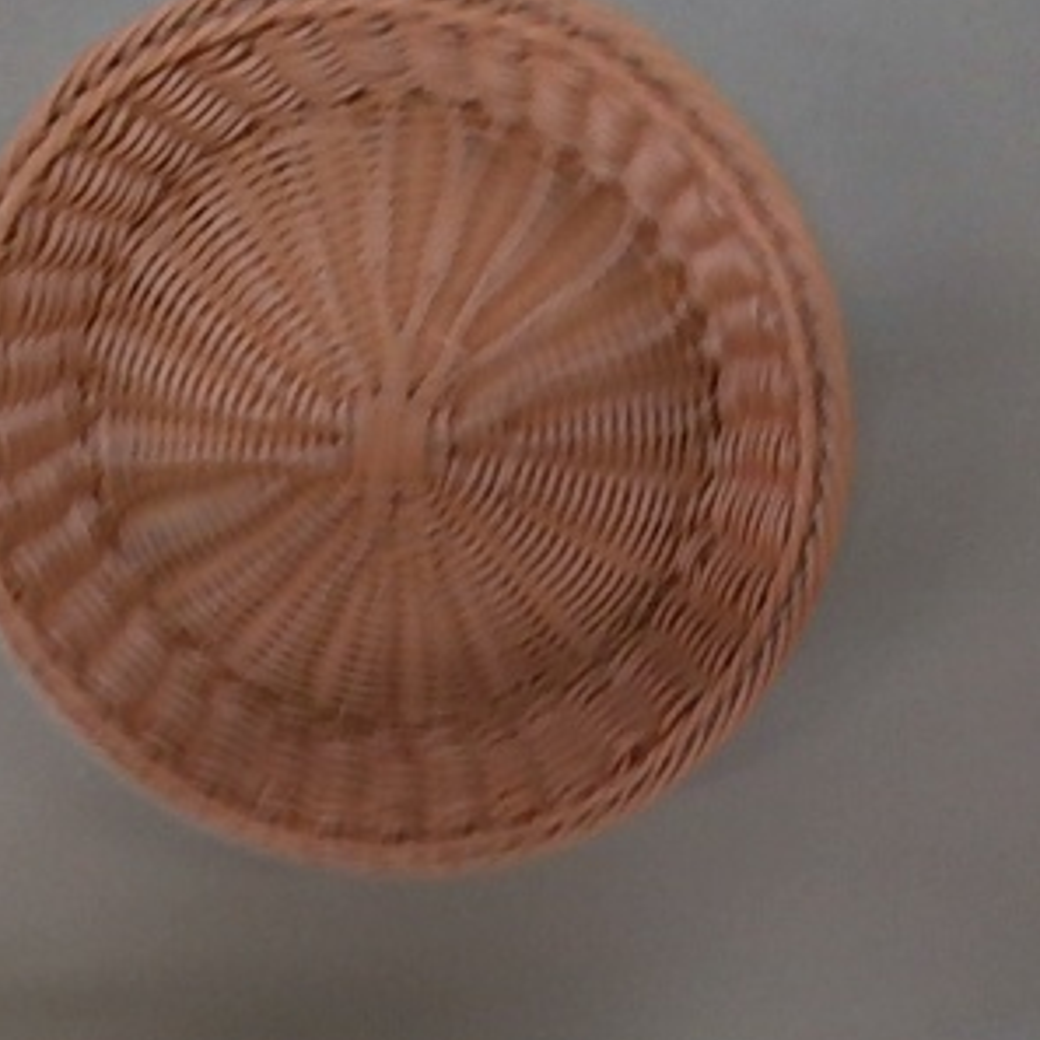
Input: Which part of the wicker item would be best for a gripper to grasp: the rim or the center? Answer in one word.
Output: Rim
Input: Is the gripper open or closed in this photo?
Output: No gripper is visible
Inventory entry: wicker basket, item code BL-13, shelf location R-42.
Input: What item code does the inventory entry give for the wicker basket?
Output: BL-13
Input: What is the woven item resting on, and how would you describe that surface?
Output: The woven basket is resting on a plain grey surface.
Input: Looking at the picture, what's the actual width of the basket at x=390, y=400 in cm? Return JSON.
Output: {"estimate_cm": 28.8}
